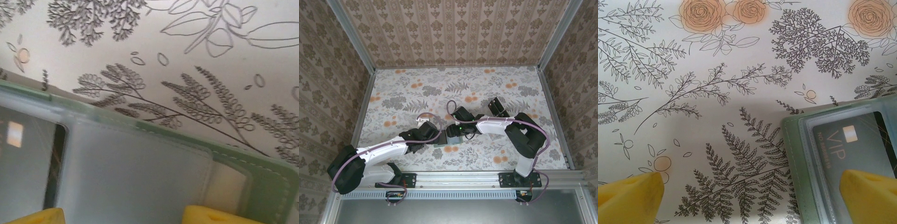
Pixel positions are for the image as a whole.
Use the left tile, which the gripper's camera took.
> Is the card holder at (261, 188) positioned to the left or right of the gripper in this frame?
Right
